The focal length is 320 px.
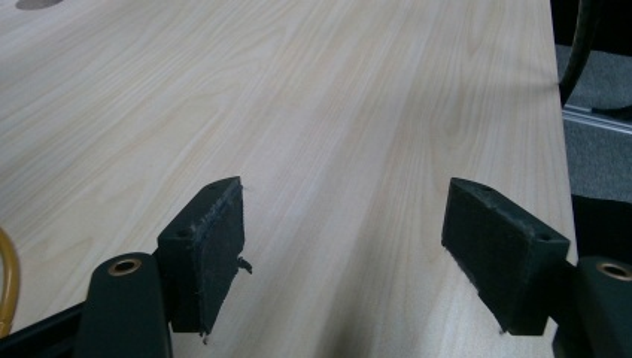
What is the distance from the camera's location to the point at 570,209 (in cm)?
17.8

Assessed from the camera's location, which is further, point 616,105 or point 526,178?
point 616,105

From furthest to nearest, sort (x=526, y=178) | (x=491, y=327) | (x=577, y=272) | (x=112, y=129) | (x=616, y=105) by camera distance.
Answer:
(x=616, y=105) > (x=112, y=129) > (x=526, y=178) > (x=491, y=327) > (x=577, y=272)

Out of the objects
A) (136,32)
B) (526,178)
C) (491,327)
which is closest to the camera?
(491,327)

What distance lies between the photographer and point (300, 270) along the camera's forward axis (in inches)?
6.24

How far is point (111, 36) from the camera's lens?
298mm

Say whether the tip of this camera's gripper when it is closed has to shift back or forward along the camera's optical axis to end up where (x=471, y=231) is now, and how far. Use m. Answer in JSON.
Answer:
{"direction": "back", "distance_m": 0.024}

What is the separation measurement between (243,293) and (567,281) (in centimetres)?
12.5

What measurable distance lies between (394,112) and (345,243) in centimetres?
10.9

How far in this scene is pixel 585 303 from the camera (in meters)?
0.061

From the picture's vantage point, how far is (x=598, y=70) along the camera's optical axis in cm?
136.2

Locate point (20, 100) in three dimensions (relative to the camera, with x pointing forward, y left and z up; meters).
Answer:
(0.241, 0.222, 0.059)

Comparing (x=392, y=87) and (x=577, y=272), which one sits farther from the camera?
(x=392, y=87)

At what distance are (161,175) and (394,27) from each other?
0.244m

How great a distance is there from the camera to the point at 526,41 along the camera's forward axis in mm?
287

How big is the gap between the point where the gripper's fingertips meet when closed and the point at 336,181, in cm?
7.9

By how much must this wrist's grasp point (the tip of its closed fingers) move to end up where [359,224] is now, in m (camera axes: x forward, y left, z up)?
(0.061, -0.014, -0.017)

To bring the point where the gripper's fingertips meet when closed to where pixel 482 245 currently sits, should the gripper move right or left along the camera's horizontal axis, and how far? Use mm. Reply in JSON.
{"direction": "right", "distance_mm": 34}

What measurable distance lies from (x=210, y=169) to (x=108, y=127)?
0.088 meters

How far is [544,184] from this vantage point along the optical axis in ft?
0.620

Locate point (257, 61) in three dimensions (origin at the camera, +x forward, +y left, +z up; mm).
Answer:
(270, 49, 98)

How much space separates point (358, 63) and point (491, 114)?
0.359 feet

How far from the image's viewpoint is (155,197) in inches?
7.32

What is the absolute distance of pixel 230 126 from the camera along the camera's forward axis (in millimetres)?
222

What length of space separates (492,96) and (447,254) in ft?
0.466

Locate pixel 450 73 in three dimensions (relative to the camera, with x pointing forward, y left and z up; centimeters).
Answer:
(25.8, -10.8, 8.4)
